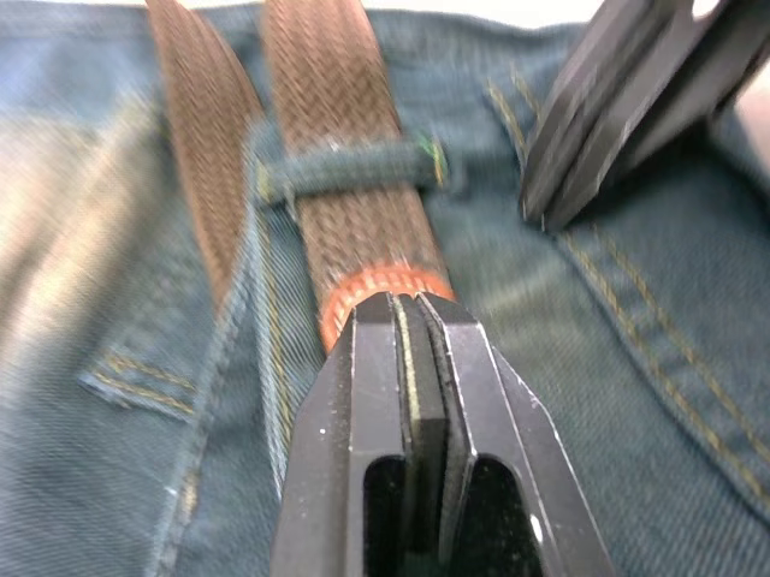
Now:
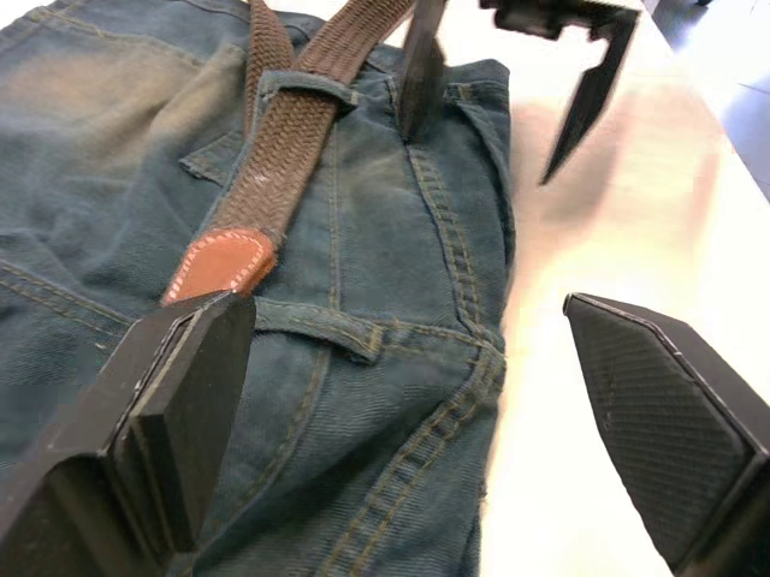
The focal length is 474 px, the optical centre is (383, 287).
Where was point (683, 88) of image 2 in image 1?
out of view
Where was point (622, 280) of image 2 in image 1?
out of view
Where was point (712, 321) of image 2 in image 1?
out of view
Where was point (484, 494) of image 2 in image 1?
out of view
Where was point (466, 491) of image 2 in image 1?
out of view
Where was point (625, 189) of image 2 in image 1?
out of view
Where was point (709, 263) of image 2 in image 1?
out of view
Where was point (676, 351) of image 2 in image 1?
on the gripper
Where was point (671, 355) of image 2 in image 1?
on the gripper
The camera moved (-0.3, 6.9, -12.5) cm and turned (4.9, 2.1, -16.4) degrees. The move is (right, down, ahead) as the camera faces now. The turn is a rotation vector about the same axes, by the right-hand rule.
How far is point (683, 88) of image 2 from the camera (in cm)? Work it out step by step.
Match in image 1: out of view, so can't triangulate
Depth by eye ≈ 31.5 cm
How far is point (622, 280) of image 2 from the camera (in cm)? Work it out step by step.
Match in image 1: out of view, so can't triangulate
Depth by eye ≈ 22.3 cm
